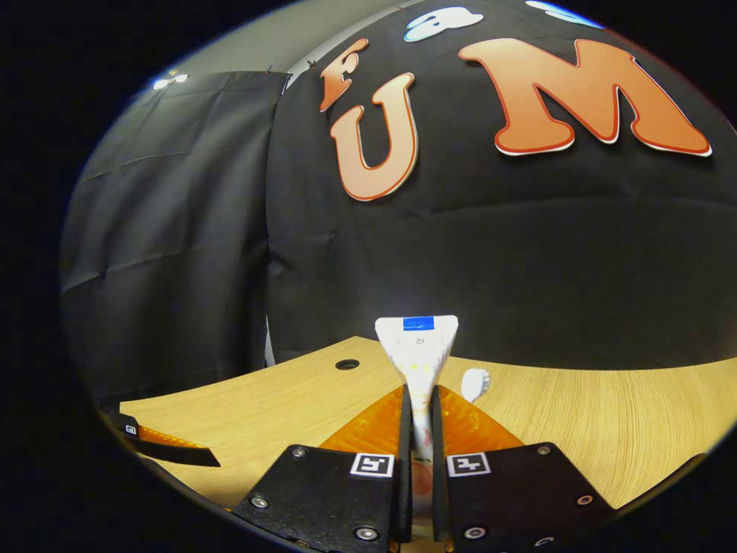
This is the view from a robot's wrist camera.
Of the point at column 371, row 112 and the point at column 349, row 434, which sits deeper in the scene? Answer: point at column 371, row 112
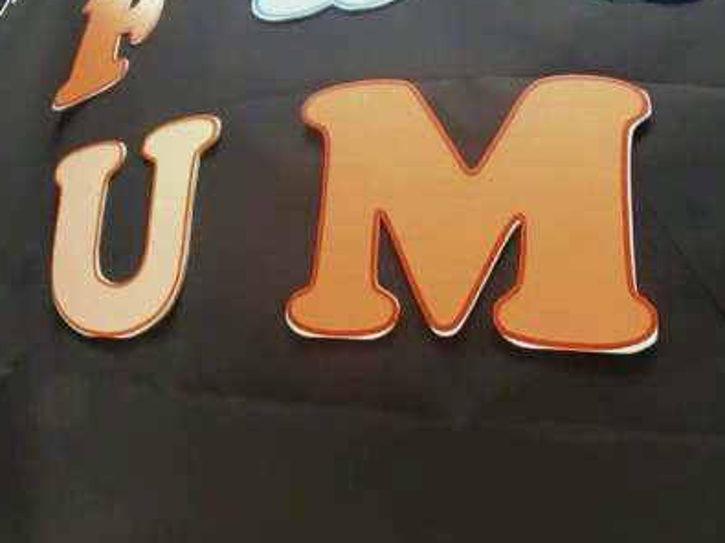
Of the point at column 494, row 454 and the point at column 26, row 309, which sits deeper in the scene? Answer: point at column 26, row 309
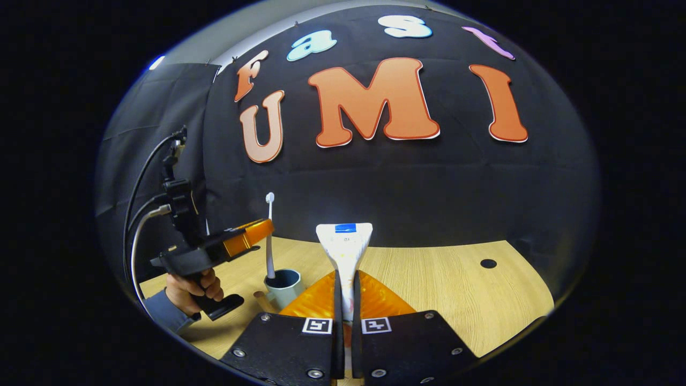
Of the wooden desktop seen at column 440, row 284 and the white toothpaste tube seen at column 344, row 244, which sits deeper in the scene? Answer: wooden desktop
